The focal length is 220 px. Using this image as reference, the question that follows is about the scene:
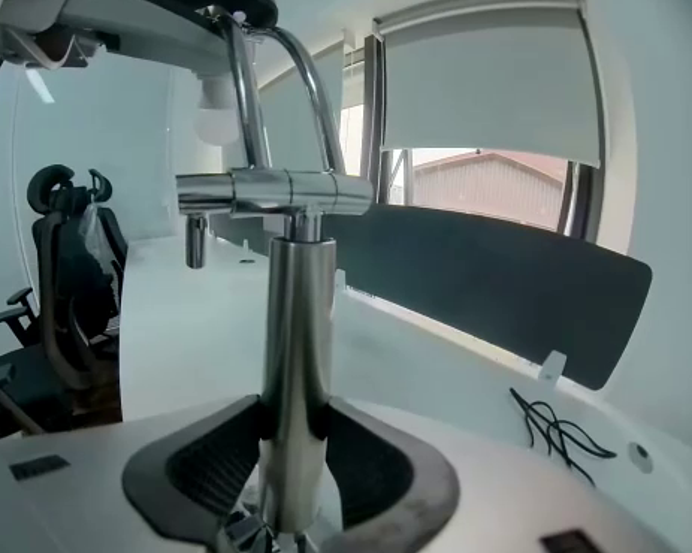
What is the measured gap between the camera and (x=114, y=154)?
962mm

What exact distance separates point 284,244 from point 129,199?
1.934 m

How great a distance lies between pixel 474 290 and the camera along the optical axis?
1.465 ft

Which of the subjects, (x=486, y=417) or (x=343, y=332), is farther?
(x=343, y=332)

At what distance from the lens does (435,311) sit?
0.508 m

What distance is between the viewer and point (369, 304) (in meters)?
0.612

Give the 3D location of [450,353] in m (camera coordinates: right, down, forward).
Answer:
(0.211, 0.148, 0.428)

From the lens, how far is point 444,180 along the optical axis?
0.994 meters

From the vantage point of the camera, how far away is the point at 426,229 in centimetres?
49.2

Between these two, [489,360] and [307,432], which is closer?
[307,432]

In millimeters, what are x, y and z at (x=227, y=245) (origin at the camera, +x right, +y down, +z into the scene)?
(-664, -185, 1165)

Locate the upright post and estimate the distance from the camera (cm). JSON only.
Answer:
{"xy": [296, 317], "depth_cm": 7.3}

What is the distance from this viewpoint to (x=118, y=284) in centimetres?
88.5

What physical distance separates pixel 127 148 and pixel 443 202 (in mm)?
2033

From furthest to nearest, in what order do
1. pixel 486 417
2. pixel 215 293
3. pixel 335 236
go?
pixel 335 236, pixel 215 293, pixel 486 417

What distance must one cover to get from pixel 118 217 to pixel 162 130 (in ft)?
2.398

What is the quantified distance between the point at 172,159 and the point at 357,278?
1720mm

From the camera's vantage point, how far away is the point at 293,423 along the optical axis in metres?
0.076
